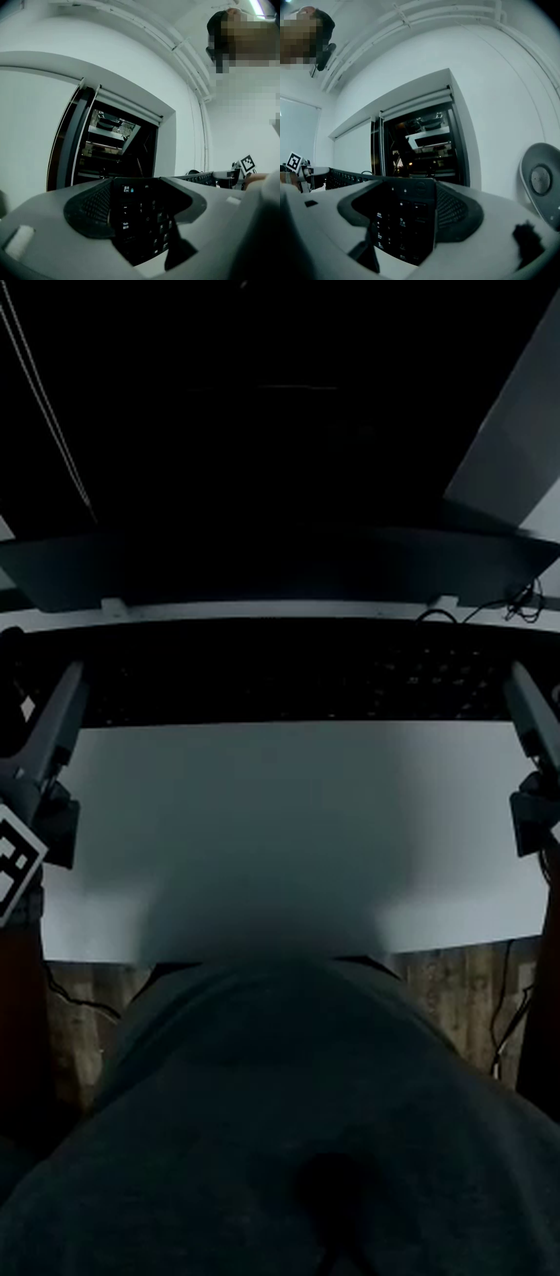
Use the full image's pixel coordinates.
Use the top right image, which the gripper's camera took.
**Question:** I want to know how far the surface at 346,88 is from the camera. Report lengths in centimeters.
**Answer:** 108.5 cm

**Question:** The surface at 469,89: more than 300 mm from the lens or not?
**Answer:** yes

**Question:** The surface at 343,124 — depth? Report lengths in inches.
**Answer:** 34.0 in

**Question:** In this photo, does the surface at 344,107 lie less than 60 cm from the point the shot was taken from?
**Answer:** no

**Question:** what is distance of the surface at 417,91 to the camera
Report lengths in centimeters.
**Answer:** 62.4 cm

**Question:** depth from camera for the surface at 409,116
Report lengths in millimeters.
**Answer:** 803 mm

